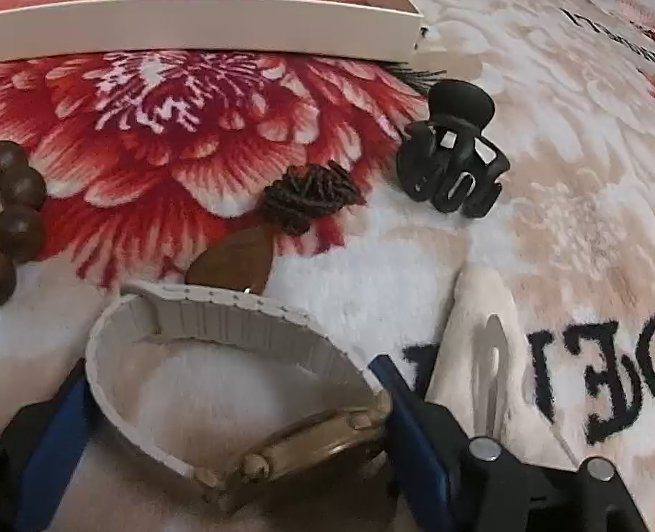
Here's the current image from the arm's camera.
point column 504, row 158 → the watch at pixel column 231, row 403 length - 13.9 cm
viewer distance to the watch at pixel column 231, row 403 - 11.7 cm
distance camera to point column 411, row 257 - 16.3 cm
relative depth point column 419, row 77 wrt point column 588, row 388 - 10.4 cm
